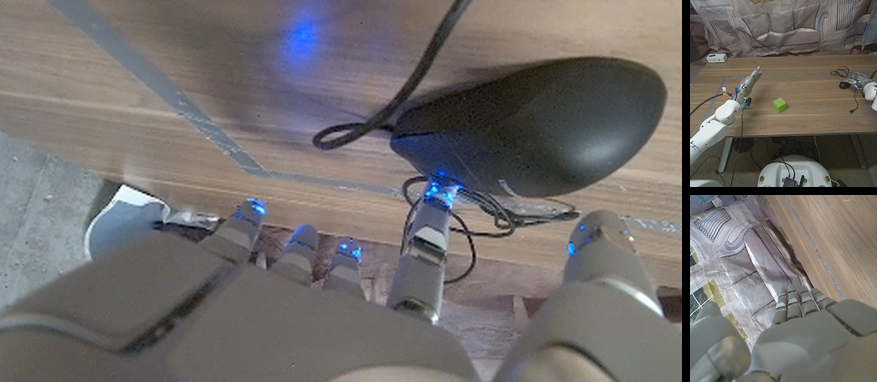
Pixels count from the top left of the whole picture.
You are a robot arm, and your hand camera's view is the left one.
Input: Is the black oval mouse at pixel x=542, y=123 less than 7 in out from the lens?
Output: yes
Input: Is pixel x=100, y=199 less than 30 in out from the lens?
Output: yes
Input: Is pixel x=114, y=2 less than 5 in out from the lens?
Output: no
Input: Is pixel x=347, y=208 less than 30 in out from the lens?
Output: yes
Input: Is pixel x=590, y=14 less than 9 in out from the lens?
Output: yes
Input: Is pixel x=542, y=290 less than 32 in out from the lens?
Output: yes
